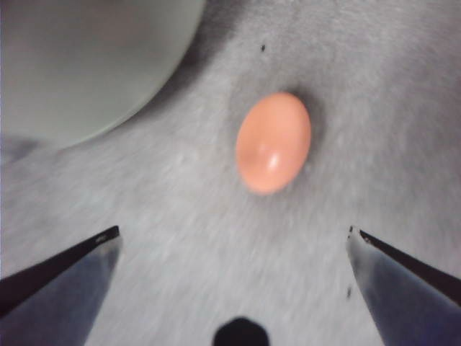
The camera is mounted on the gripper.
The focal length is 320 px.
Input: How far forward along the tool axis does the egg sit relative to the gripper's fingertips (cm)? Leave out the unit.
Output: 6.2
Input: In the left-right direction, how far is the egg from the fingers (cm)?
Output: right: 2.1
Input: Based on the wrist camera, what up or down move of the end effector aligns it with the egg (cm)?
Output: up: 2.0
